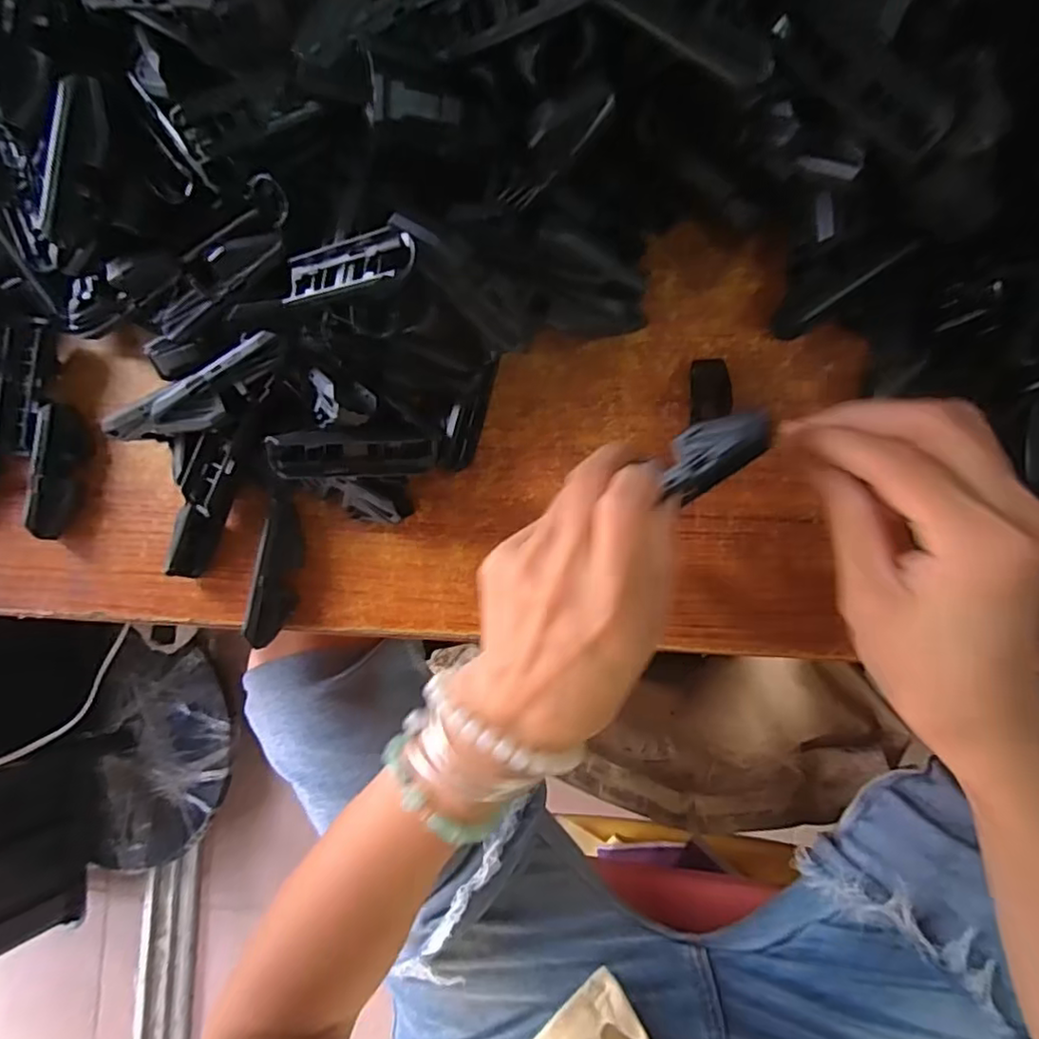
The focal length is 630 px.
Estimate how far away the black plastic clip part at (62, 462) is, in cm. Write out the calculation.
Endpoints: (68, 404), (48, 540)
Physical size ≈ 7.5 cm
Size in the image = √((68 - 48)² + (540 - 404)²) = 137 px
Depth = focal length · physical size / size in the image = 630 · 7.5 / 137 = 34.5 cm
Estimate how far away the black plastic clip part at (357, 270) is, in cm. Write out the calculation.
Endpoints: (281, 299), (416, 255)
Physical size ≈ 5.7 cm
Size in the image = √((416 - 281)² + (299 - 255)²) = 142 px
Depth = focal length · physical size / size in the image = 630 · 5.7 / 142 = 25.3 cm
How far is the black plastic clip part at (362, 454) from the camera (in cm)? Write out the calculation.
Endpoints: (267, 457), (438, 450)
Physical size ≈ 7.9 cm
Size in the image = √((438 - 267)² + (457 - 450)²) = 171 px
Depth = focal length · physical size / size in the image = 630 · 7.9 / 171 = 29.1 cm
